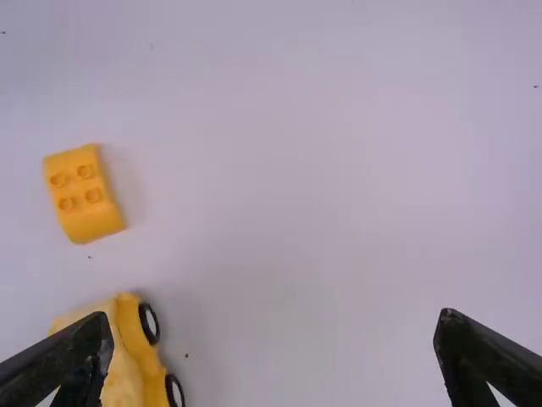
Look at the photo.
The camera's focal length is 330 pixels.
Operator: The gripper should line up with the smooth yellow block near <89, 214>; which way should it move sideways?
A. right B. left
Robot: B
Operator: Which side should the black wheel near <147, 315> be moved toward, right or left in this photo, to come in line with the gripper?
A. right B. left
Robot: A
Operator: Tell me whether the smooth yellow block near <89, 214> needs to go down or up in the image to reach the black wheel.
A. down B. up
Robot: A
